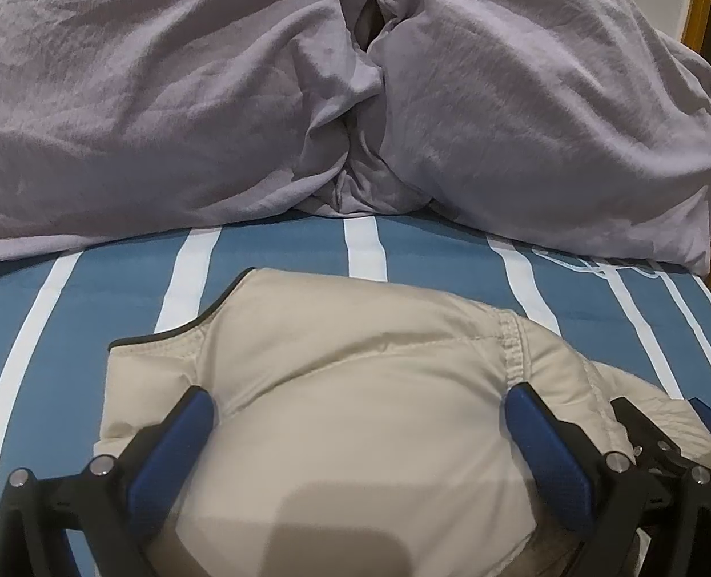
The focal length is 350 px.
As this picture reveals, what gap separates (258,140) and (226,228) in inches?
3.08

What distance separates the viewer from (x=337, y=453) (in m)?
0.089

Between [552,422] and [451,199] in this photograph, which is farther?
[451,199]

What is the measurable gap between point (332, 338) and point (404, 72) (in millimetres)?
219

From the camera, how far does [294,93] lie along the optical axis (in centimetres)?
23.6

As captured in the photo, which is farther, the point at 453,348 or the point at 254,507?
the point at 453,348

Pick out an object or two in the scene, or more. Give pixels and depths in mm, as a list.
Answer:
- beige quilted puffer jacket (362, 464): 88 mm

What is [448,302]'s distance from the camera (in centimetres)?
12.0

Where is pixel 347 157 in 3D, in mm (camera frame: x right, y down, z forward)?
(-7, -112, 285)

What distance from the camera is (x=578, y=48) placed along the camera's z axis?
191mm

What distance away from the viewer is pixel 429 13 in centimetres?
19.2

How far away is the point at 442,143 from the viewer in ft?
0.818

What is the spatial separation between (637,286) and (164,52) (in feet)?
1.606

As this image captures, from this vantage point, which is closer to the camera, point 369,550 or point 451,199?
point 369,550

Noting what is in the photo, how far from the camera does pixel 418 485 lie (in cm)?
8.5

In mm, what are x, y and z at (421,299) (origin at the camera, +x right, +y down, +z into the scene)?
(22, 4, 119)

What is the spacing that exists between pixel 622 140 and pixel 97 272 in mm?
462

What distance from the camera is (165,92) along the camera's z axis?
19.1cm
